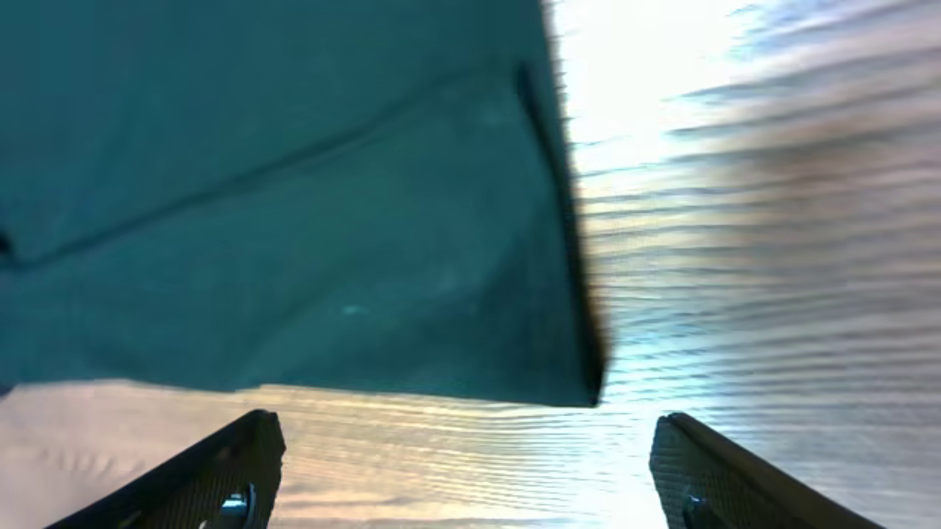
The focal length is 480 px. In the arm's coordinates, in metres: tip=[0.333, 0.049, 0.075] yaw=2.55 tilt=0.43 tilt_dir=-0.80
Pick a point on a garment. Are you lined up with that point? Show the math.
Garment: pixel (285, 206)
Where the gripper would land: (566, 289)
Offset right in the image ≈ -0.128 m
Offset up in the image ≈ 0.016 m
Image right, in the arm's axes = (cos(yaw), sin(yaw)) = (cos(2.55), sin(2.55)) = (-0.830, 0.558)
Image up, in the arm's axes = (-sin(yaw), cos(yaw)) = (-0.558, -0.830)
Move = offset right × image right + offset up × image up = -0.128 × (-0.830, 0.558) + 0.016 × (-0.558, -0.830) = (0.097, -0.085) m
Goal = tip + move = (0.333, 0.049) + (0.097, -0.085) = (0.430, -0.036) m
Length of the move = √(0.097² + (-0.085)²) = 0.129 m
Lined up (within 0.02 m)? 0.129 ≥ 0.02, so no
